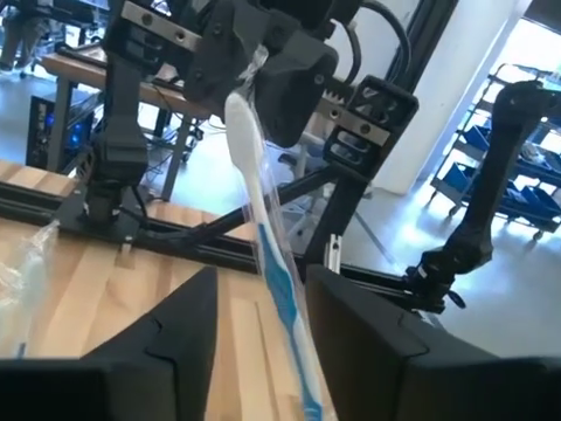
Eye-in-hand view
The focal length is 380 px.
> Straight-line distance, gripper fingertips to the toothbrush at x=243, y=128? Tell me briefly.
Distance from the claw tips to the toothbrush at x=243, y=128 is estimated at 6.7 centimeters.
